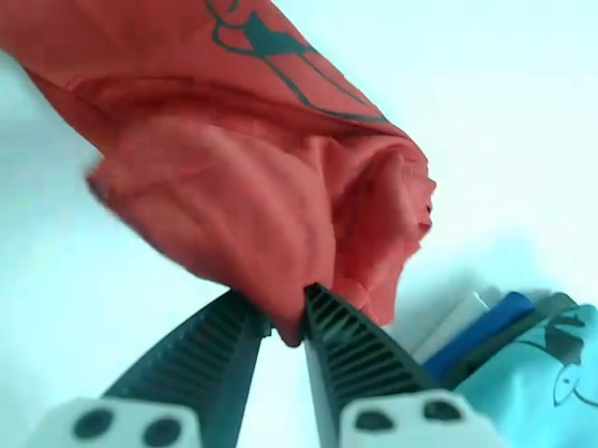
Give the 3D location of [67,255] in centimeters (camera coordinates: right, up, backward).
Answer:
(-12.1, -1.5, -21.2)

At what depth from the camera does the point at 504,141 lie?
279 millimetres

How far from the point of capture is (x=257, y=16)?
209 millimetres

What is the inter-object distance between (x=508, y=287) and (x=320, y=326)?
229mm

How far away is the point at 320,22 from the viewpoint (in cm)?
23.7

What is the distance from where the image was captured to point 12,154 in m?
0.20

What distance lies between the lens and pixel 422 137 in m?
0.26

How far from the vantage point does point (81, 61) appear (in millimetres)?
192

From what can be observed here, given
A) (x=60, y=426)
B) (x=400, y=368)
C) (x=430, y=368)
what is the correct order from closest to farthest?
(x=60, y=426) < (x=400, y=368) < (x=430, y=368)

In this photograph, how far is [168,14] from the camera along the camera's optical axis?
0.20 m

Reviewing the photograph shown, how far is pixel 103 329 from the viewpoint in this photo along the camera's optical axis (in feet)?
0.72

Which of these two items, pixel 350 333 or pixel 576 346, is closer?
pixel 350 333

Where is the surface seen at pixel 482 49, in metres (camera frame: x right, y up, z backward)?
(0.110, 0.111, -0.268)

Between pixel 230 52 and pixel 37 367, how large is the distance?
0.18m

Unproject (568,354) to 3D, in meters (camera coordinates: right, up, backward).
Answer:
(0.136, -0.068, -0.222)

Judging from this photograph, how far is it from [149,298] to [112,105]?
0.10m

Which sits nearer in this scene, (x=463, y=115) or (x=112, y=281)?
(x=112, y=281)

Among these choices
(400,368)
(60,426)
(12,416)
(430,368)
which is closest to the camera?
(60,426)

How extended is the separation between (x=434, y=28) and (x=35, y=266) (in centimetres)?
25.8

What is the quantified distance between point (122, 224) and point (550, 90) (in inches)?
11.17

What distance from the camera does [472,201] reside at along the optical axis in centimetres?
27.6

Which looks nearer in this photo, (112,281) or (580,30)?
(112,281)

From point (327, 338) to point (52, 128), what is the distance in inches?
7.08
